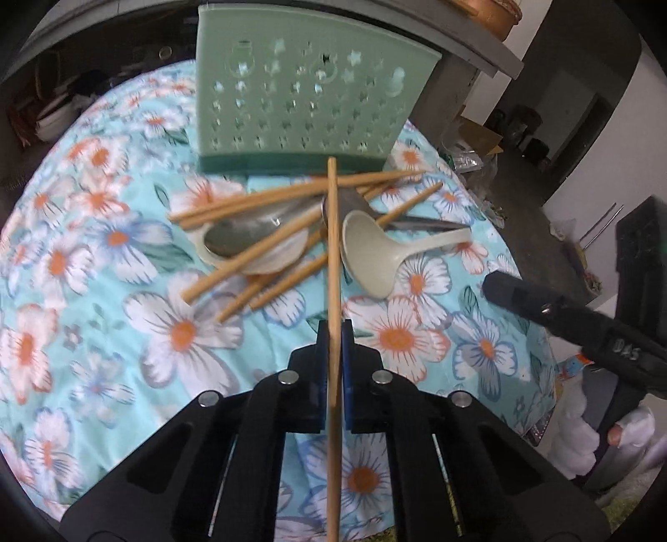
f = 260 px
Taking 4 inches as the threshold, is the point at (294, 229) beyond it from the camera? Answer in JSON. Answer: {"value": true}
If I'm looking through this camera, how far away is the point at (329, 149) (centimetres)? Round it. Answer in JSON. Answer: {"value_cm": 21}
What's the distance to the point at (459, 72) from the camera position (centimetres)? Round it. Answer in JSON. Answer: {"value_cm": 48}
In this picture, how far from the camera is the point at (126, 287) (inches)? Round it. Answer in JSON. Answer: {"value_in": 4}
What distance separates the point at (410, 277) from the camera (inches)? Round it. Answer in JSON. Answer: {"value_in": 7}
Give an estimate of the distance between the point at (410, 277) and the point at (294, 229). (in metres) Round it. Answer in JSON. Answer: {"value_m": 0.09}
